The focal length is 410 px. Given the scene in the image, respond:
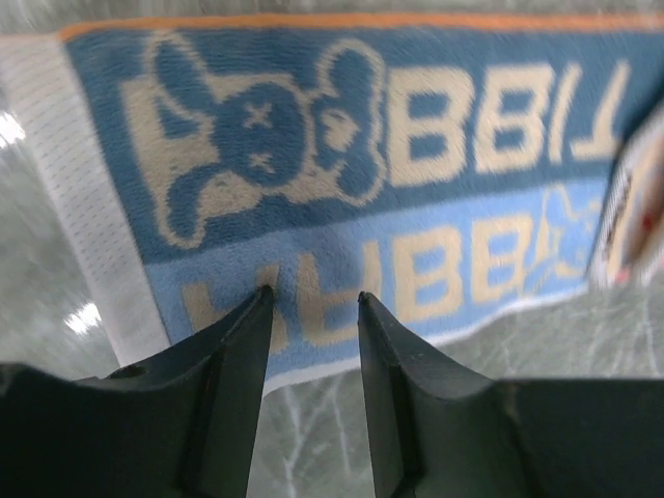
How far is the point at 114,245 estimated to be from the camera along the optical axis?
0.426ft

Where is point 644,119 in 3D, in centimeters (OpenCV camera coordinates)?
(15.2, -6.4, 19.4)

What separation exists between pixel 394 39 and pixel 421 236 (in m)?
0.075

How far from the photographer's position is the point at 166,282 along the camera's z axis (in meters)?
0.140

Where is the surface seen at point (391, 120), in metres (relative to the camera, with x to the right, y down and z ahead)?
(0.022, -0.048, 0.149)

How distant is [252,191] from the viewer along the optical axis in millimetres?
141

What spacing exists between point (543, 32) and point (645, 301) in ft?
0.663

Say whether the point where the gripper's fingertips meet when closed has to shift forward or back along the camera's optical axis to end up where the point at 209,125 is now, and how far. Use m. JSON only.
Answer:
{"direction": "back", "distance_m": 0.021}

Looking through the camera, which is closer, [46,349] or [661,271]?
[46,349]

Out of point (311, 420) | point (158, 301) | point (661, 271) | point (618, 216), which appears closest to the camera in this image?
point (158, 301)

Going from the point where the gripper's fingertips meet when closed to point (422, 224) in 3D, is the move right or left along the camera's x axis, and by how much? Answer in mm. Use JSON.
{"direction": "right", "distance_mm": 44}

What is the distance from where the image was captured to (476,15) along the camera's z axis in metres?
0.147

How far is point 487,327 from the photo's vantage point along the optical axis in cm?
21.2

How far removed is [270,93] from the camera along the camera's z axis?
13.2 cm

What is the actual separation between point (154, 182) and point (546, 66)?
0.158 m

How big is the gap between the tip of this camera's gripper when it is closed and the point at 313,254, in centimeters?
1.8

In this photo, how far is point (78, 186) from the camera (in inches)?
4.73

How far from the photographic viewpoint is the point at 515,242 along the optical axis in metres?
0.192

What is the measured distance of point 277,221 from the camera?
0.148 meters

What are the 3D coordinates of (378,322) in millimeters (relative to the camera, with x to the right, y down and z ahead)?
(13, 19, 109)

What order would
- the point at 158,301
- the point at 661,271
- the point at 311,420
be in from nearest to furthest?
the point at 158,301 → the point at 311,420 → the point at 661,271

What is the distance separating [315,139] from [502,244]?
10.4 centimetres

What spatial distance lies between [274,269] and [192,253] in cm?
3.0

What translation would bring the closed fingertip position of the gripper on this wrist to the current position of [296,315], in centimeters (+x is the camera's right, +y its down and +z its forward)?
(-0.8, 0.8, 1.4)

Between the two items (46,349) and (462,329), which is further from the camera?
(462,329)

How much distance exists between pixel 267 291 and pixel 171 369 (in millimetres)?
67

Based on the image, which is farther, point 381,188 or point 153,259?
point 381,188
